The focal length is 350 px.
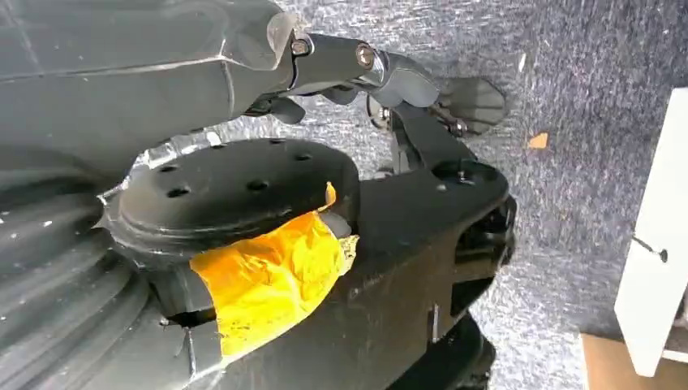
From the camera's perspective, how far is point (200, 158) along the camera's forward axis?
177mm

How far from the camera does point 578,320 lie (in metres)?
0.734

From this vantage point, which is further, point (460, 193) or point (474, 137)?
point (474, 137)

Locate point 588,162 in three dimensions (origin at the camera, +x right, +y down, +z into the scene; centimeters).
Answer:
(40.6, -5.9, 58.5)

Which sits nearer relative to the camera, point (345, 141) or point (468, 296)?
point (468, 296)

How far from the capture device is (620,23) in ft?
1.627

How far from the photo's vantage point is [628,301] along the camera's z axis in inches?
24.38

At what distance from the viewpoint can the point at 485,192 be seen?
0.243 metres

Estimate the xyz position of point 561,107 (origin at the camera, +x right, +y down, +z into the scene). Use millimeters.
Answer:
(348, -147, 567)

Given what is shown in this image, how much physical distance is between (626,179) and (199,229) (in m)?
0.684

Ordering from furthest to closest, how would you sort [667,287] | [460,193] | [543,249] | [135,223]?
[543,249] > [667,287] > [460,193] > [135,223]

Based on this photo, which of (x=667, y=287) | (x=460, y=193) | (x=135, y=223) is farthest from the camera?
(x=667, y=287)

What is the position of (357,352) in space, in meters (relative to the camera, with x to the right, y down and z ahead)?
(0.004, 0.080, 0.179)

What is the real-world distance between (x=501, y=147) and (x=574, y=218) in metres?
0.189

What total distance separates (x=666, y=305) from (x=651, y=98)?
0.997 ft

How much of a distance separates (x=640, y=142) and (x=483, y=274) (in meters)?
0.500

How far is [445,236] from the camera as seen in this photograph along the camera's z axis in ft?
0.661

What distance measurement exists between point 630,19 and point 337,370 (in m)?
0.618

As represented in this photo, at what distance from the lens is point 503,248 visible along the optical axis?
24.6 centimetres

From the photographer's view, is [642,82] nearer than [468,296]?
No

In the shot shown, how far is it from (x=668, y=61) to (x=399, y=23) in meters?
0.406

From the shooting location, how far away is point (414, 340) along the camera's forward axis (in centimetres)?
21.5

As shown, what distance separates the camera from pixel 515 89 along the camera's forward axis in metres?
0.585
